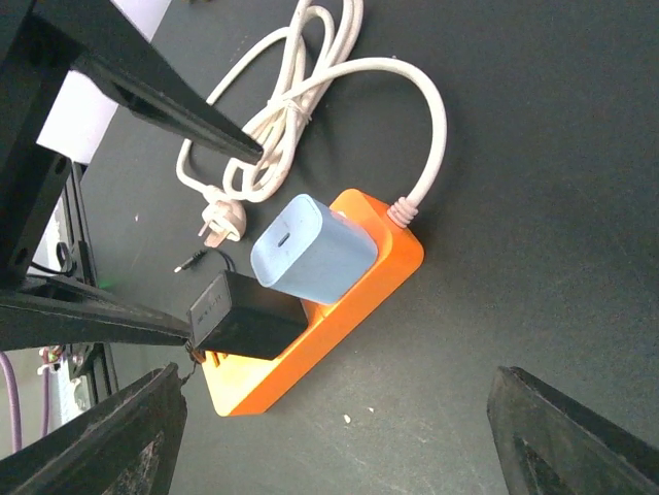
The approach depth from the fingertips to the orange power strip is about 104 mm.
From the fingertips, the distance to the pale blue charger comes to 80 mm.
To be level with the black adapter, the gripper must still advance 80 mm.
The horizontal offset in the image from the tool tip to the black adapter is 44 mm to the left.
